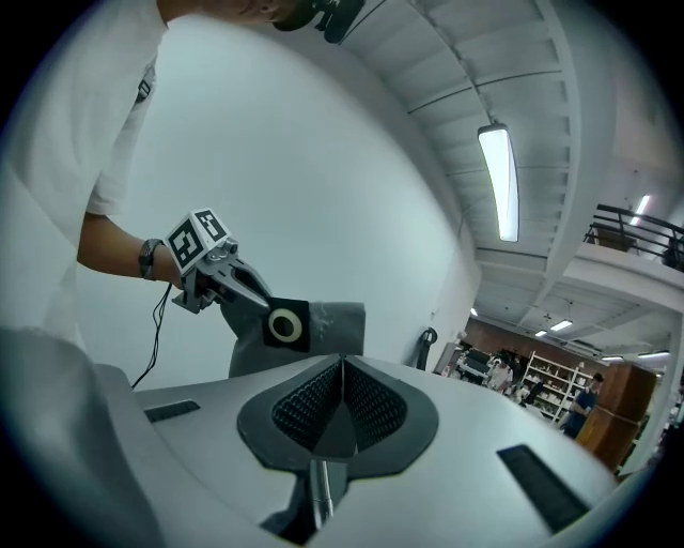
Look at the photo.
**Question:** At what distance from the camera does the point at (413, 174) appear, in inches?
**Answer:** Looks like 38.5 in.

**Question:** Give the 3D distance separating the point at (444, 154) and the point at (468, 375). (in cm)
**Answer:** Roughly 568.7 cm in a straight line.

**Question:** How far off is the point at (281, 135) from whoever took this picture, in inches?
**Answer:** 20.2 in from the camera.

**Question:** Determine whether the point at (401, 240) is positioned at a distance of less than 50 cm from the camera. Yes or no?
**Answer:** No

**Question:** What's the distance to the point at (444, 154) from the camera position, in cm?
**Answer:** The camera is 108.2 cm from the point at (444, 154).

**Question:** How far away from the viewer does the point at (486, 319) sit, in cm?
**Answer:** Maybe 459.4 cm.

